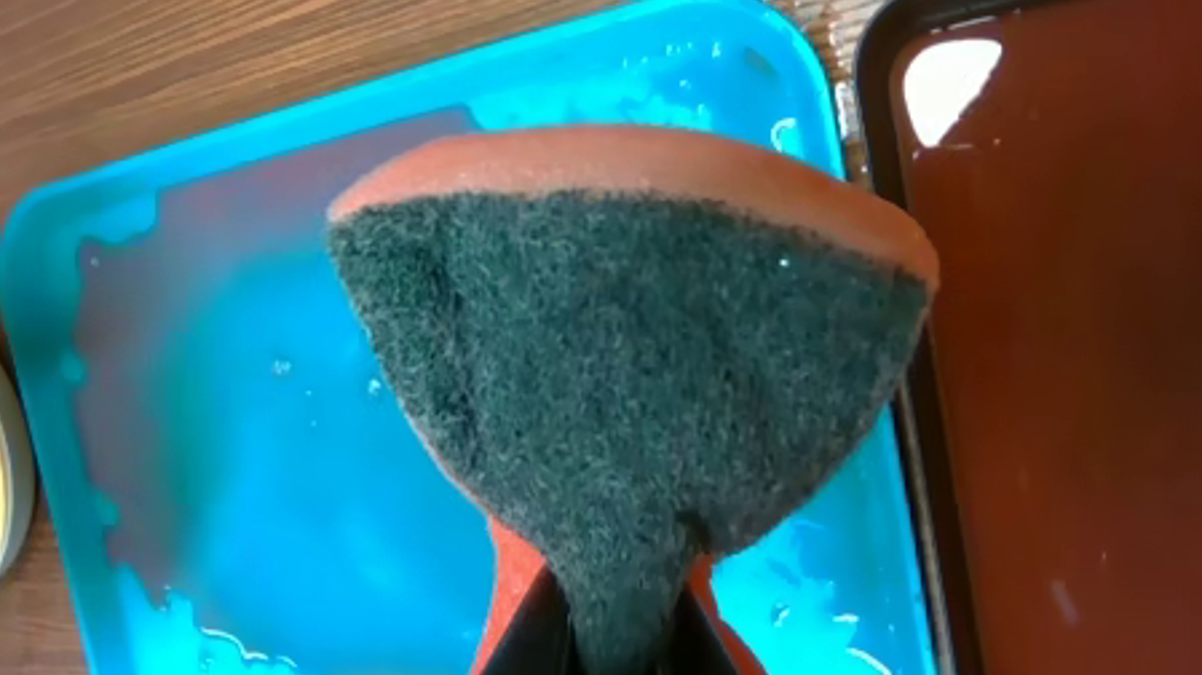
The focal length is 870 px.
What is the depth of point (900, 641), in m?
0.310
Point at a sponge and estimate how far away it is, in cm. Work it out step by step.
Location: (643, 298)
Opposite edges: (445, 473), (857, 193)
Apparent span = sqrt((857 - 445)^2 + (473 - 193)^2) = 498 px
Physical span ≈ 4.6 cm
Depth = focal length * physical span / apparent span = 870 * 4.6 / 498 = 8.0 cm
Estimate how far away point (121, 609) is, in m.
0.448
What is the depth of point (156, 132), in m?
0.407
